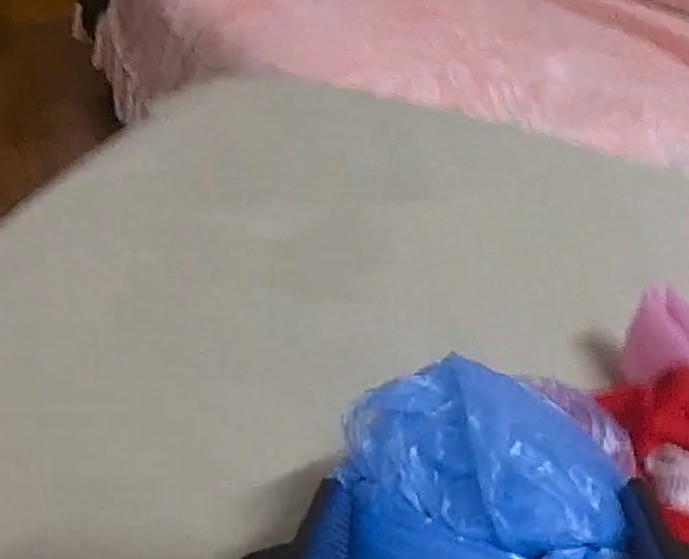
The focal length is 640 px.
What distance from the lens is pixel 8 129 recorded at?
5.510 feet

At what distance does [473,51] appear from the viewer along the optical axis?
69.7cm

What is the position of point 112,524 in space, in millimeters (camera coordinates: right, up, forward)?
(-74, -71, 178)

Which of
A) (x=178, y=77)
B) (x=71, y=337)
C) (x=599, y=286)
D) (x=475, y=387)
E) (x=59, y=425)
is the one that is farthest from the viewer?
(x=178, y=77)

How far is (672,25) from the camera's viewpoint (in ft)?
3.38

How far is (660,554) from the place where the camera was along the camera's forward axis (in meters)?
0.08

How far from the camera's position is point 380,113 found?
16.60 inches

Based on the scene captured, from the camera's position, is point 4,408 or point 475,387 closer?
point 475,387

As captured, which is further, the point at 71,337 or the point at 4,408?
the point at 71,337

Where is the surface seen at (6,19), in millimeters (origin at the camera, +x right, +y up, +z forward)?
(-1654, 1231, 2554)

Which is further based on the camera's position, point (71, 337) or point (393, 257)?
point (393, 257)

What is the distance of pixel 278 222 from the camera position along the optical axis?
1.012 ft

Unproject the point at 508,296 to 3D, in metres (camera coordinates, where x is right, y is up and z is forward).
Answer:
(0.071, -0.007, 0.271)

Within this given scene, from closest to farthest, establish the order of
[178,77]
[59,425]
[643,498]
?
[643,498], [59,425], [178,77]

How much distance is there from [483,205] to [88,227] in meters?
0.20

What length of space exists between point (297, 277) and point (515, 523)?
0.19 meters

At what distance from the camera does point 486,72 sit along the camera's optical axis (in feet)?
2.11

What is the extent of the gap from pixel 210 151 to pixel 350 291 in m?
0.15

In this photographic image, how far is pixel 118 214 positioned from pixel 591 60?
651mm

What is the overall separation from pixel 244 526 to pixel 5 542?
80 millimetres

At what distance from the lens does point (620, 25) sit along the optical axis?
3.054 ft

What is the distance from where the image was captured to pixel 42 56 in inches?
84.82

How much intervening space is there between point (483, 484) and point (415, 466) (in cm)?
1.4
